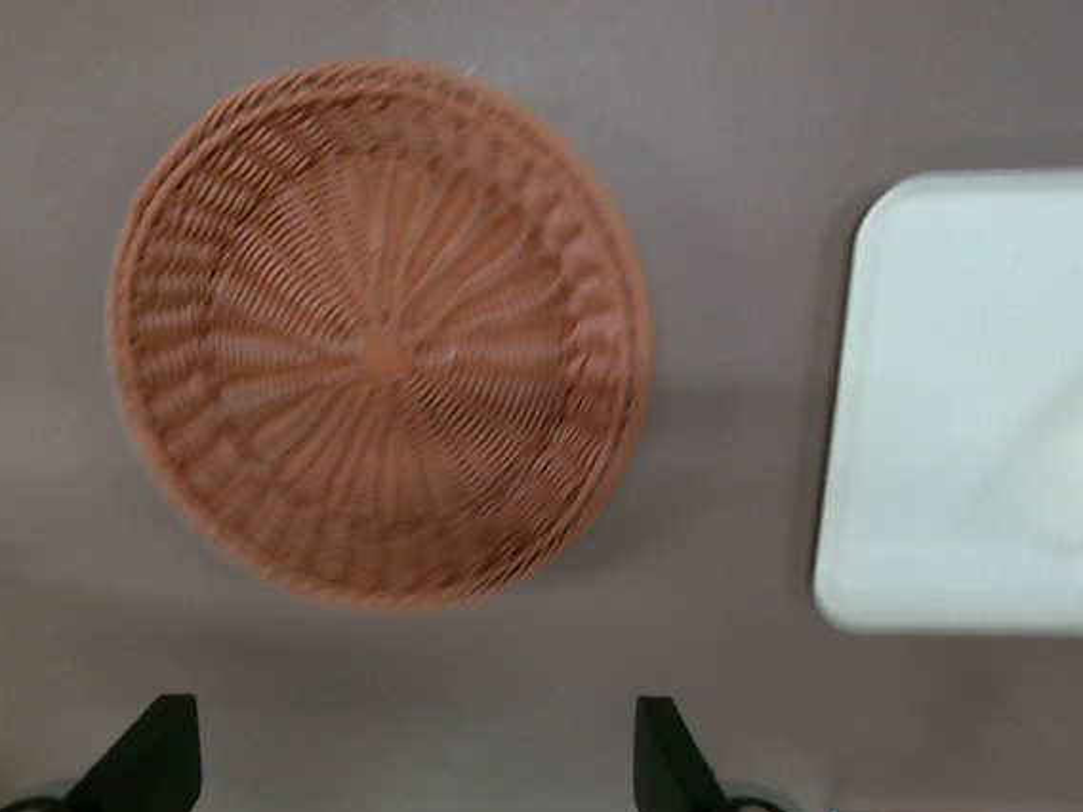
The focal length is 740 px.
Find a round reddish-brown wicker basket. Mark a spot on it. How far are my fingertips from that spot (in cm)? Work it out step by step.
Where the fingertips would meet: at (423, 704), depth ≈ 16.3 cm
Round reddish-brown wicker basket: at (382, 313), depth ≈ 43.0 cm
Forward = object depth − fingertip depth = 43.0 − 16.3 = 26.7 cm
Right of the fingertips ≈ -4.4 cm
Down from the fingertips ≈ -14.2 cm
Straight-line distance = √(forward² + right² + down²) = √(26.7² + (-4.4)² + (-14.2)²) = 30.6 cm
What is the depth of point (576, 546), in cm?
47.6
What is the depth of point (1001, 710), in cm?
48.8
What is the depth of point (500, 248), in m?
0.41
